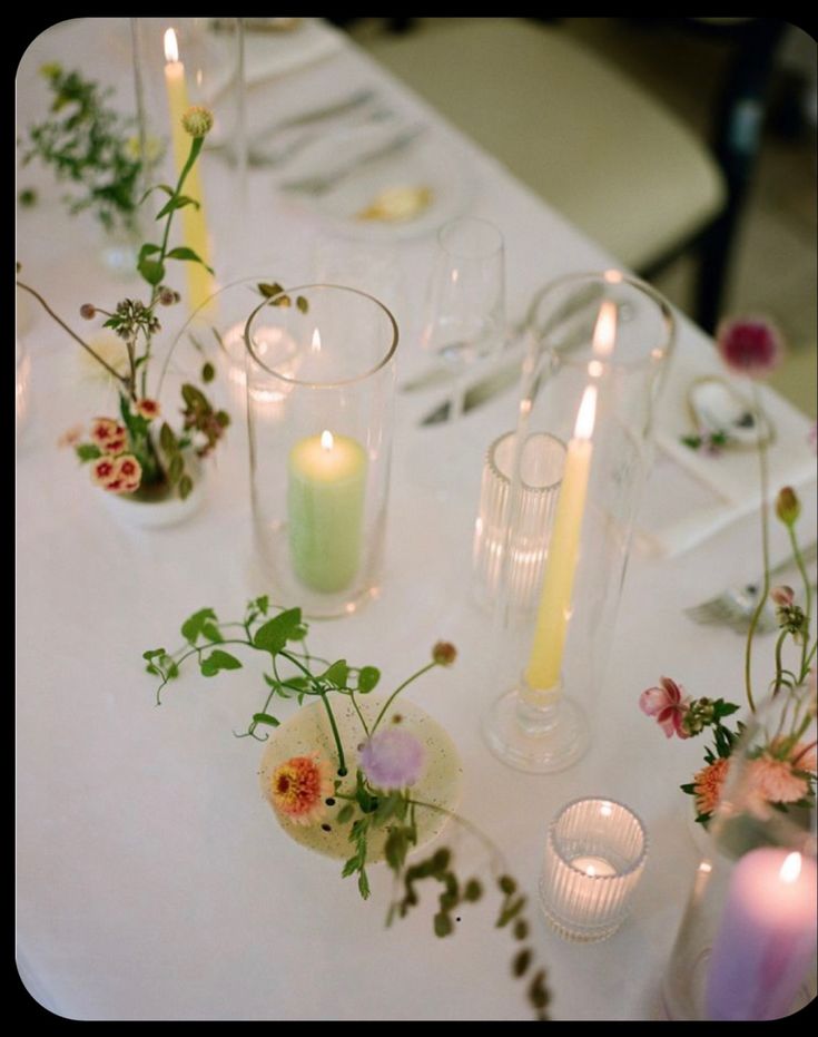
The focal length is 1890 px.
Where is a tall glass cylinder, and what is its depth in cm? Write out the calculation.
Pixel: (591, 507)
Edges: (542, 770), (613, 271)
Apparent size = √((613 − 542)² + (770 − 271)²) = 504 px
Actual size ≈ 34.5 cm
Depth = focal length × actual size ÷ apparent size = 1890 × 34.5 ÷ 504 = 129.4 cm
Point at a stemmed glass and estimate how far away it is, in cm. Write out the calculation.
Pixel: (465, 299)
Edges: (454, 419), (472, 216)
Apparent size = √((472 − 454)² + (419 − 216)²) = 204 px
Actual size ≈ 15.4 cm
Depth = focal length × actual size ÷ apparent size = 1890 × 15.4 ÷ 204 = 142.7 cm
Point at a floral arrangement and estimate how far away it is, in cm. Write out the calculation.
Pixel: (370, 780)
Edges: (209, 609), (547, 1004)
Apparent size = √((547 − 209)² + (1004 − 609)²) = 520 px
Actual size ≈ 32.6 cm
Depth = focal length × actual size ÷ apparent size = 1890 × 32.6 ÷ 520 = 118.5 cm
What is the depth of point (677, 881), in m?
1.222
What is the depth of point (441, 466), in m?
1.469
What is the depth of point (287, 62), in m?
1.816
